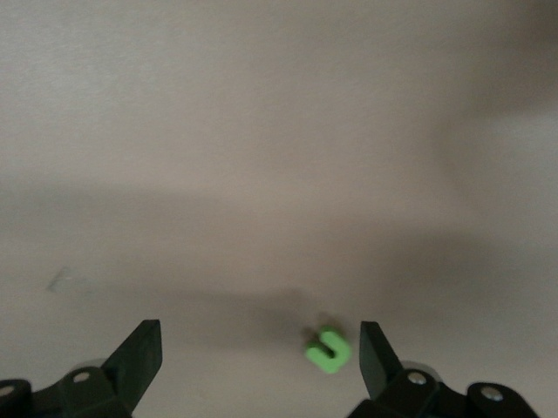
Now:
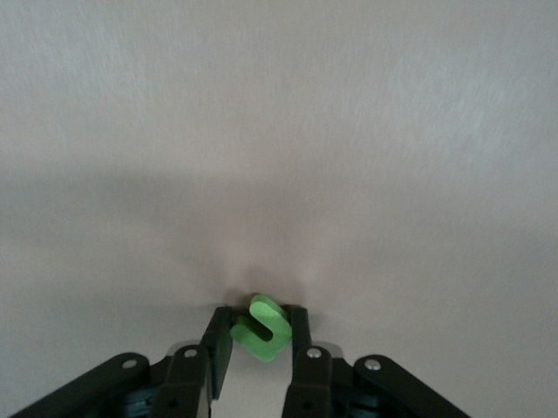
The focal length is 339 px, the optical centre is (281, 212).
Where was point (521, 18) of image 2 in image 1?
[509, 121]
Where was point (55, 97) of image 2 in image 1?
[186, 175]
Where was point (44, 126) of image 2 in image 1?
[177, 195]
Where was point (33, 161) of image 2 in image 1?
[168, 219]
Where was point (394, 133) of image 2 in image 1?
[424, 198]
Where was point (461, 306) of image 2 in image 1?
[472, 318]
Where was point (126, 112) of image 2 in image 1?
[237, 185]
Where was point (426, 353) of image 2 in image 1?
[447, 353]
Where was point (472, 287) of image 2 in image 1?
[479, 305]
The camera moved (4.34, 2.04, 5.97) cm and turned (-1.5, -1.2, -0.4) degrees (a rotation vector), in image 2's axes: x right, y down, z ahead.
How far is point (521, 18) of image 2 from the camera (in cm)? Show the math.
Match in image 1: (509, 121)
Lens distortion: small
Corrected for the turn = (509, 121) rotated by (1.5, 1.2, 0.4) degrees = (522, 112)
Parallax in y = 112 - 18 = 94 px
Pixels from centre = 112 - 212 = -100 px
Depth = (focal length * move down - pixels from centre * move ahead) / parallax = (339 * 2.04 - (-100) * 5.97) / 94 = (691.56 - (-597)) / 94 = 1288.56 / 94 = 13.7 cm
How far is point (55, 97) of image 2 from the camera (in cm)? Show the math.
Match in image 1: (186, 175)
Lens distortion: small
Corrected for the turn = (186, 175) rotated by (1.5, 1.2, 0.4) degrees = (194, 166)
Parallax in x = 194 - 55 = 139 px
Pixels from centre = 194 - 281 = -87 px
Depth = (focal length * move right - pixels from centre * move ahead) / parallax = (339 * 4.34 - (-87) * 5.97) / 139 = (1471.26 - (-519.39)) / 139 = 1990.65 / 139 = 14.3 cm
